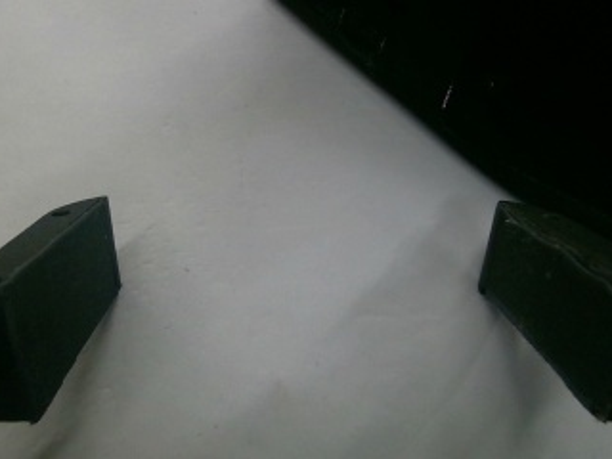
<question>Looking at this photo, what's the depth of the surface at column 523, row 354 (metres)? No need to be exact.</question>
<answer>0.10 metres.</answer>
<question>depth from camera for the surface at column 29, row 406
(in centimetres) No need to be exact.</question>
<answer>6 centimetres.</answer>
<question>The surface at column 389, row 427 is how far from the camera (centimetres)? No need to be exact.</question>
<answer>9 centimetres.</answer>
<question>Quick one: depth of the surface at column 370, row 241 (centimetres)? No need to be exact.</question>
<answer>11 centimetres.</answer>
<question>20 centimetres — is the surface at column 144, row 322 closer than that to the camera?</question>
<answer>Yes.</answer>
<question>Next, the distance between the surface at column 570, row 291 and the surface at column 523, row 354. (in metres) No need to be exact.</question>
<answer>0.04 metres.</answer>
